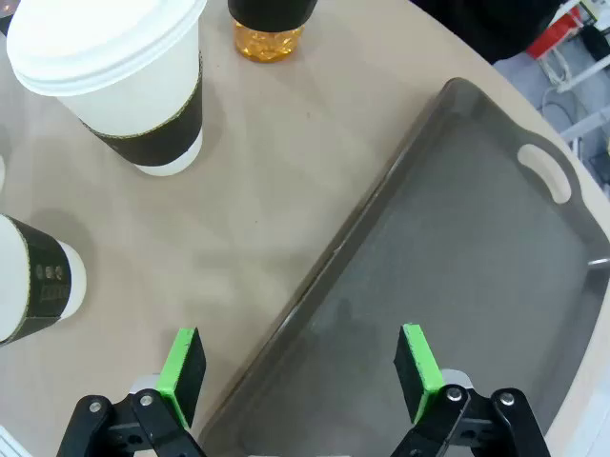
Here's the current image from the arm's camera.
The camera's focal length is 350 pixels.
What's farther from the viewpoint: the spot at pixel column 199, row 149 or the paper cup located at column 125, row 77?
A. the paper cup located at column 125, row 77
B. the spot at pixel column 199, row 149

B

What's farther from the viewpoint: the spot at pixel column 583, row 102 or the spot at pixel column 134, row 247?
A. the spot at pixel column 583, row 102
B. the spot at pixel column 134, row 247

A

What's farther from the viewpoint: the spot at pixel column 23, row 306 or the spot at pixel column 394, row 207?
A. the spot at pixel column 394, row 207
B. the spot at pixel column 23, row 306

A

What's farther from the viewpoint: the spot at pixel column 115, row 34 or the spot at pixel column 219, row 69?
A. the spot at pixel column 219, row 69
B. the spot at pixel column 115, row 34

A

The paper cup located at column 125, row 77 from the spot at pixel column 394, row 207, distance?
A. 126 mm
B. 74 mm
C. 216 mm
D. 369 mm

C

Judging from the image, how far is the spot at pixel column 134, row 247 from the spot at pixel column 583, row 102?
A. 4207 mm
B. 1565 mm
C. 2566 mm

C

